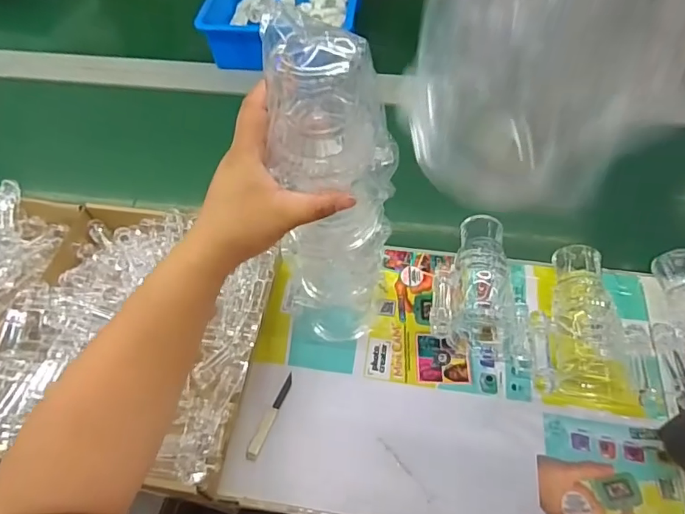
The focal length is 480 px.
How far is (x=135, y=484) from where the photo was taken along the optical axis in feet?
1.162

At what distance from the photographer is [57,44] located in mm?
1375

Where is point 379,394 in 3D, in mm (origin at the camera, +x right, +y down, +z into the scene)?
(42, 156, 551)

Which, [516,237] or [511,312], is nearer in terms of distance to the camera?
[511,312]

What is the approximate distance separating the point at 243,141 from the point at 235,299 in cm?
26.5

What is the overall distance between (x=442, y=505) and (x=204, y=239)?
0.362 metres

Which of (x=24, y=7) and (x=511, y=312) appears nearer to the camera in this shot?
(x=511, y=312)

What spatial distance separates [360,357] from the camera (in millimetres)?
578

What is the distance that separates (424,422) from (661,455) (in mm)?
246

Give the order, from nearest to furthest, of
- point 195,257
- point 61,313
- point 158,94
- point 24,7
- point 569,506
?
point 195,257 < point 569,506 < point 61,313 < point 158,94 < point 24,7

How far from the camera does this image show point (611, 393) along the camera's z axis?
0.536 meters

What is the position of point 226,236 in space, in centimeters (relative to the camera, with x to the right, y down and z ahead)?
(-7.9, -1.4, 33.2)

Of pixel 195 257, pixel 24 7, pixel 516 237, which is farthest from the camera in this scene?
pixel 24 7

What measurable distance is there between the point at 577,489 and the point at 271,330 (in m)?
0.373

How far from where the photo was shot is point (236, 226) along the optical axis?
1.092 feet

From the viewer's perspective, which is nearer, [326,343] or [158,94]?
[326,343]

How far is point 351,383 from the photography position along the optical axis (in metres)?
0.560

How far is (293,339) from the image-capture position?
0.590m

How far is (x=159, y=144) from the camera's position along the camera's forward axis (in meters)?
1.071

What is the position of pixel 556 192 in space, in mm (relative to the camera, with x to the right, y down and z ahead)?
(113, -34, 254)

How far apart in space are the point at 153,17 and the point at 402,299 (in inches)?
54.60

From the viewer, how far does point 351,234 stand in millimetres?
415

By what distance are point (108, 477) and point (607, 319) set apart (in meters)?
0.505
